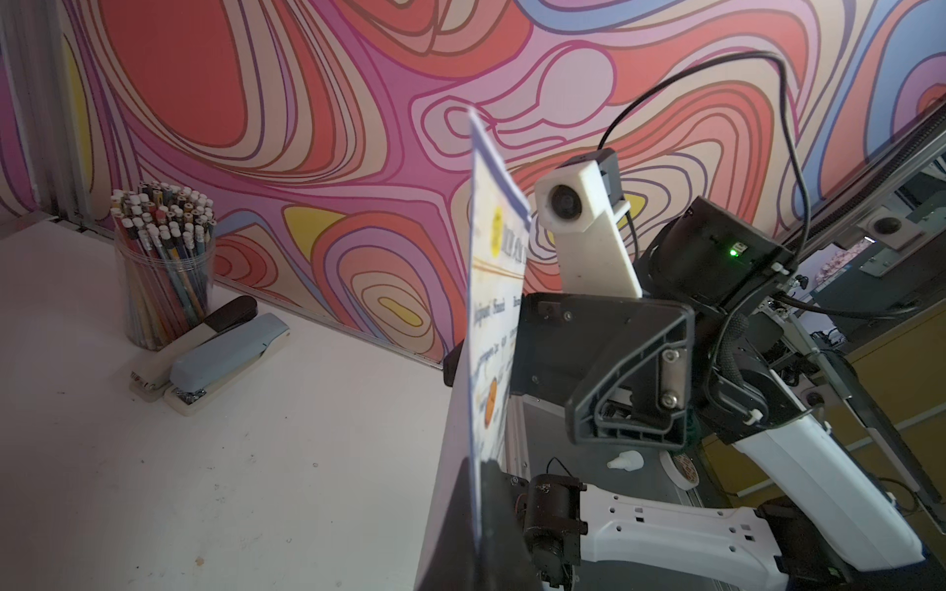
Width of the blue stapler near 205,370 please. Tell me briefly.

Width-wise, the blue stapler near 205,370 comes in at 6.1 centimeters.

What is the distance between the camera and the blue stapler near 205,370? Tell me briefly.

Relative to the camera, the blue stapler near 205,370 sits at a depth of 37.8 centimeters.

